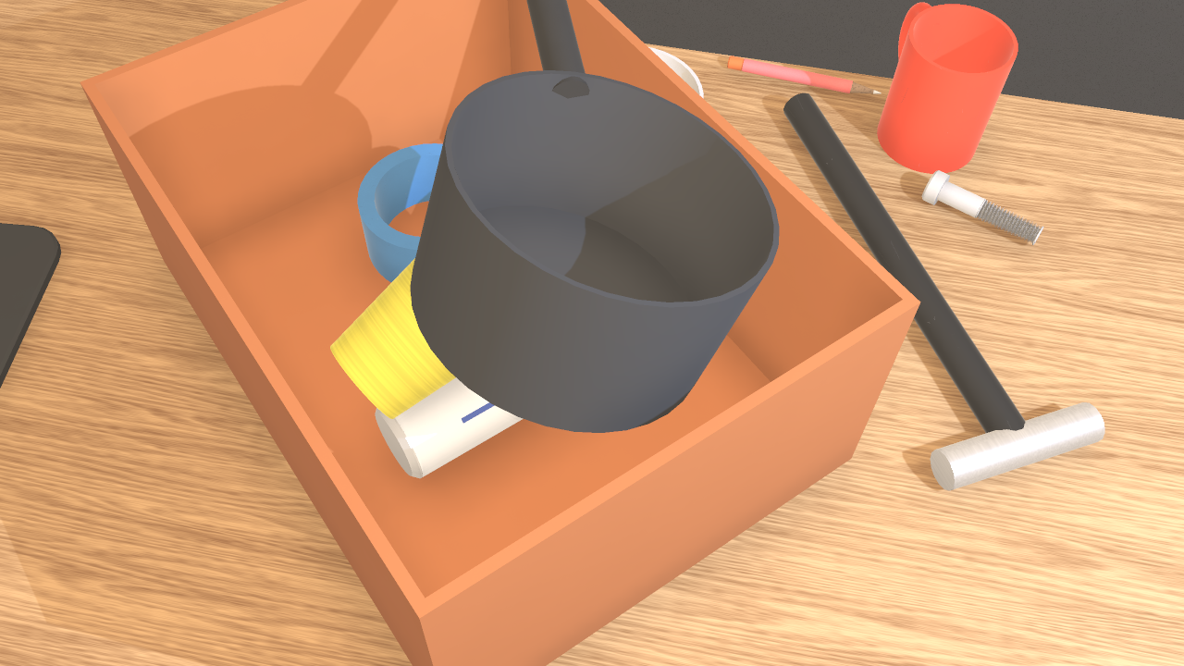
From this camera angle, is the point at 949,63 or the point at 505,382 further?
the point at 949,63

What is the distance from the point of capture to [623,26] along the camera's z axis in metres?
0.70

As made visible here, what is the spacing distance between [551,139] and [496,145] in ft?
0.11

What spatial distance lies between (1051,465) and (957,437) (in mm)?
61

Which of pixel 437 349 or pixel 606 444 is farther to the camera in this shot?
pixel 606 444

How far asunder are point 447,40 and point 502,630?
0.44 m

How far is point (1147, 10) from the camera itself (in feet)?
3.99

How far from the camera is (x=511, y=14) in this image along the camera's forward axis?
81.7cm

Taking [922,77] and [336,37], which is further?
[922,77]

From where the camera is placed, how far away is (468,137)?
0.57 m

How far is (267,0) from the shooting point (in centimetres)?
96.5

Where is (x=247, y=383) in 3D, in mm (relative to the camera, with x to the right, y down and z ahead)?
(-209, 31, 675)

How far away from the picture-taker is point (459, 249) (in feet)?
1.66

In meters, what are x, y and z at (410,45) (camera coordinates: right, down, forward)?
(-0.128, -0.203, 0.785)

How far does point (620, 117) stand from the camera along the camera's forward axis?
0.61 m

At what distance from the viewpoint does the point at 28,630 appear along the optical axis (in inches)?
25.29

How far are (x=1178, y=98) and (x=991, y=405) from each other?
0.79 metres
